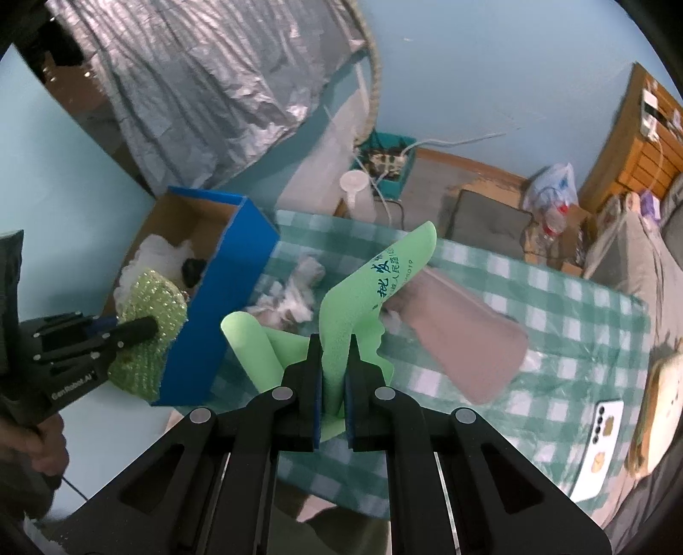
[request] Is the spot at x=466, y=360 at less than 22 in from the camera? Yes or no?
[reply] Yes
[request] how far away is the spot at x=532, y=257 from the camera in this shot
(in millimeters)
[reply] Approx. 949 mm
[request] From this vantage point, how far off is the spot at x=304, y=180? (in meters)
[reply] Approx. 0.945 m
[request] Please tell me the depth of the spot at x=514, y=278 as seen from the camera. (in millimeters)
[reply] Approx. 302 mm
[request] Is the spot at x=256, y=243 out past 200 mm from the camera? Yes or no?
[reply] Yes
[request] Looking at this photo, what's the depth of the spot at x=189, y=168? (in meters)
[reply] Approx. 0.469 m
